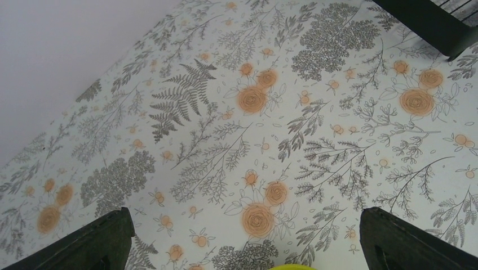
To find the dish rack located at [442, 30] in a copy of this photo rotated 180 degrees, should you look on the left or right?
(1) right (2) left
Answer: 2
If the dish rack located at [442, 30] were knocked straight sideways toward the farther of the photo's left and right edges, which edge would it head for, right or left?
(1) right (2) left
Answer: 2
